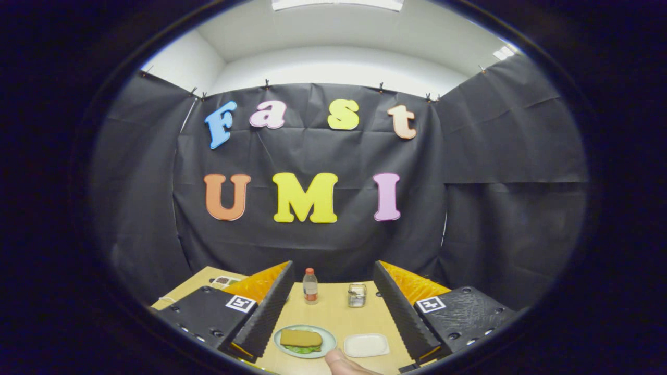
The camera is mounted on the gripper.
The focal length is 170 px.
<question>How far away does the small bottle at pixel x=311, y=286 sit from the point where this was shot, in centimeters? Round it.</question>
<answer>54 cm</answer>
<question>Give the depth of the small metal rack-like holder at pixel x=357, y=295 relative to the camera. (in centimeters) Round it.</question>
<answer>56 cm</answer>
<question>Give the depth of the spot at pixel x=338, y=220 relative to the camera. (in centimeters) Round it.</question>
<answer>92 cm</answer>
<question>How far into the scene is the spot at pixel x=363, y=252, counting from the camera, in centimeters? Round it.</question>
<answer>92 cm</answer>
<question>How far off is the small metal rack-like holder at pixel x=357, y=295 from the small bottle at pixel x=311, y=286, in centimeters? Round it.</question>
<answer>20 cm</answer>
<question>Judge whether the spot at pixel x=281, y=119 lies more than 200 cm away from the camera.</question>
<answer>no</answer>
